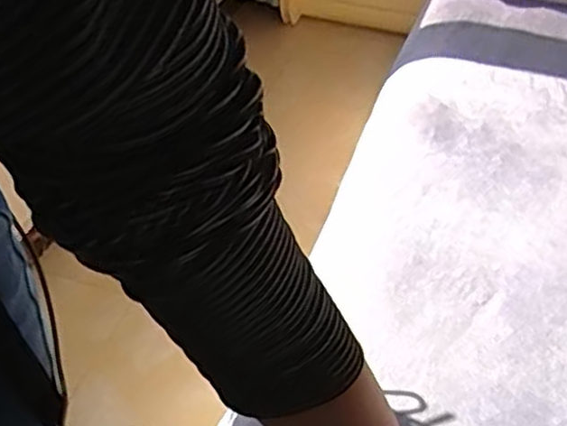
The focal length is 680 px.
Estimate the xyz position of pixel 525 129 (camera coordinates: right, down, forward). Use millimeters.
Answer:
(370, -121, 1066)

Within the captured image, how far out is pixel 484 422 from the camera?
681 mm

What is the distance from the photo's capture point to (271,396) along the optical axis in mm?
324

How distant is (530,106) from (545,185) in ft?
0.65

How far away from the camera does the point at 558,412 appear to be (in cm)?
68.5

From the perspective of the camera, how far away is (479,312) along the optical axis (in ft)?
2.60

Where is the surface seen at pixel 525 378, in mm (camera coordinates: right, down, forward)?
(265, 182, 721)

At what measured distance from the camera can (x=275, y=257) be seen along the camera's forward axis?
0.32 meters

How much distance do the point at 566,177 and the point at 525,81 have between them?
246 mm

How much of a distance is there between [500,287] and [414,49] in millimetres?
638

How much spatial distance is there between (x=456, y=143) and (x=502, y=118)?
98 mm

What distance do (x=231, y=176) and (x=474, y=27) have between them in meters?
1.17

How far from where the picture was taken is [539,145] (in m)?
1.02

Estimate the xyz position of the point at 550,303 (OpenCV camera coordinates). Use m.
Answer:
(0.319, 0.110, 0.800)

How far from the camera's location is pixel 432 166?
3.333 ft

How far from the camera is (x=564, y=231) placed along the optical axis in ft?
2.90

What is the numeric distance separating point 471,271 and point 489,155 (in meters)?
0.25

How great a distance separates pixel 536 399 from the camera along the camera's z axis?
0.70 m
